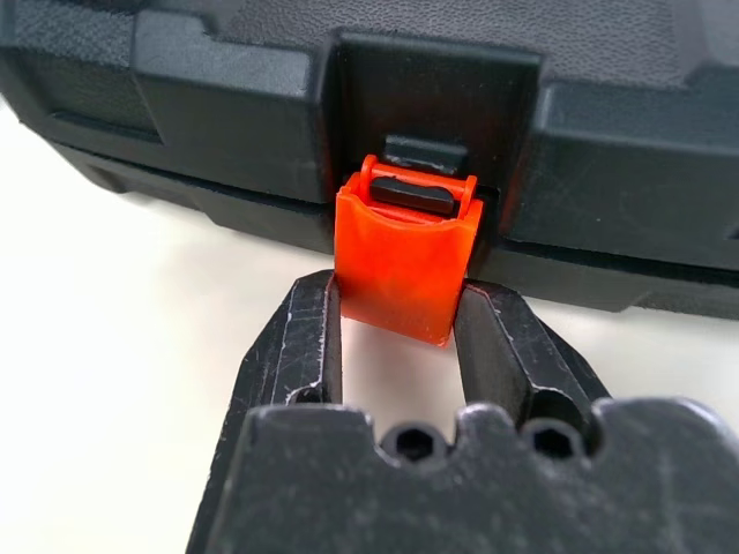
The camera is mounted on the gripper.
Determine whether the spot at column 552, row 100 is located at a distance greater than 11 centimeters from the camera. no
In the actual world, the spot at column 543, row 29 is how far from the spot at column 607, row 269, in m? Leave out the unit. 0.047
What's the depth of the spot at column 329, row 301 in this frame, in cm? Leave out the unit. 8.5
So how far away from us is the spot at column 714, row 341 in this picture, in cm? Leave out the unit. 11.2
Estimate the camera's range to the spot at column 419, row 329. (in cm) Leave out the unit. 10.0
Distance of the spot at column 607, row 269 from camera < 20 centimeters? yes
